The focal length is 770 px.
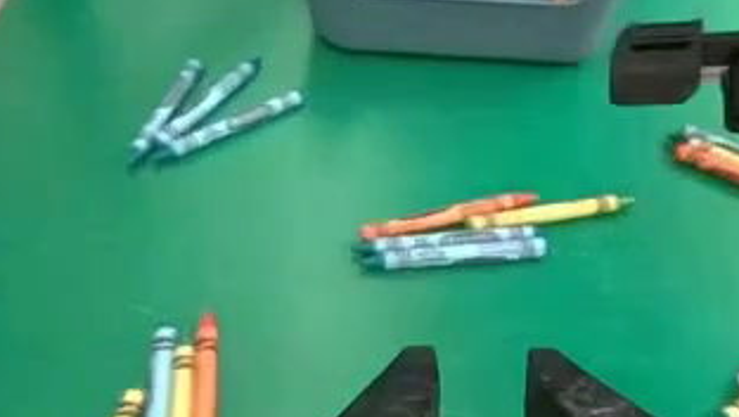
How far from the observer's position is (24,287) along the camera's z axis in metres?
0.357

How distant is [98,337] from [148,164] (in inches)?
4.24

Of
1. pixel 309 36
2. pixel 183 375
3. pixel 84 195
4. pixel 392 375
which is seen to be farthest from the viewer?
pixel 309 36

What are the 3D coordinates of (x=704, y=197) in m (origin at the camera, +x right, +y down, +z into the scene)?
(0.178, -0.006, 0.399)

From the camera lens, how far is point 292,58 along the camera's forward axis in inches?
18.82

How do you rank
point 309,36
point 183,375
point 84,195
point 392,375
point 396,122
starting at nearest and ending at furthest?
point 392,375 → point 183,375 → point 84,195 → point 396,122 → point 309,36

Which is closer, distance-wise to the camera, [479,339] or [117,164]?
[479,339]

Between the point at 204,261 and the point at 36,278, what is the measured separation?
0.075 m

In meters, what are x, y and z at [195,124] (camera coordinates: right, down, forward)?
(-0.094, -0.045, 0.432)

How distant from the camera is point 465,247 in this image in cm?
36.6

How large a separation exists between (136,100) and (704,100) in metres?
0.332

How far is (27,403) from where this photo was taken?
1.038ft

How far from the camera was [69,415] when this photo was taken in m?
0.313

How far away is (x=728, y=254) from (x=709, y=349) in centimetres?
6.1

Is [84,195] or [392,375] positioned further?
[84,195]

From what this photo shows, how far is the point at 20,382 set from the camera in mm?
323

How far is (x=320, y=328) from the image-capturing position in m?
0.342

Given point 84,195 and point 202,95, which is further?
point 202,95

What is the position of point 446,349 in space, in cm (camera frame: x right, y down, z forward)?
(3.4, 6.2, 33.4)

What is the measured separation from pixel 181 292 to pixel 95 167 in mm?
98

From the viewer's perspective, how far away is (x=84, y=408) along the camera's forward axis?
315mm

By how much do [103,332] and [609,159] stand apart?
0.892ft

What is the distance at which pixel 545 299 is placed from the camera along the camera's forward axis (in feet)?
1.158
